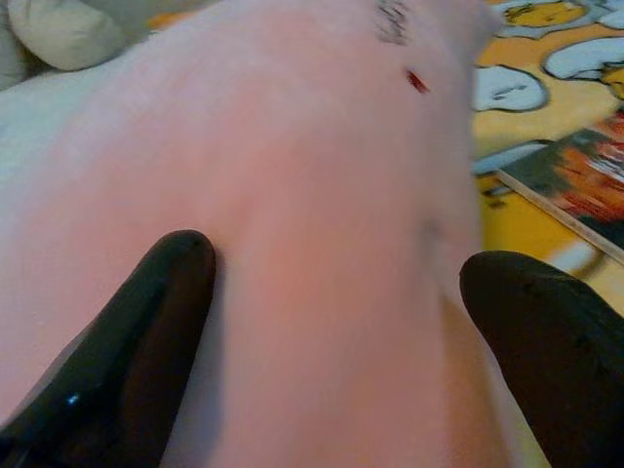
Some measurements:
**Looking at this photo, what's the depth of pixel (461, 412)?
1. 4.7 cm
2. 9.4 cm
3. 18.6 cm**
2.

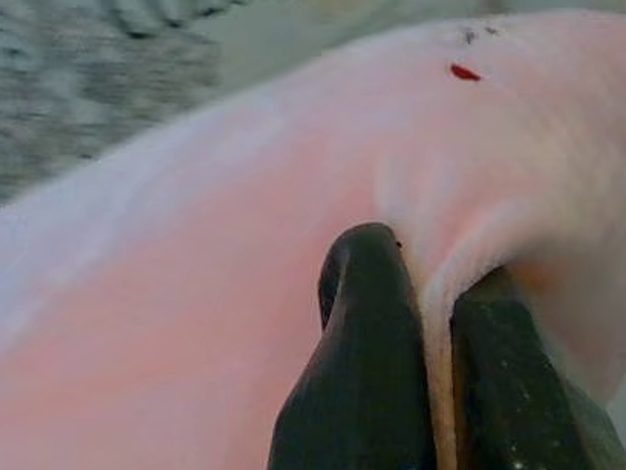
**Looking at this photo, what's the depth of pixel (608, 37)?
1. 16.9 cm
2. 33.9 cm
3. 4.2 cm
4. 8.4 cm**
1.

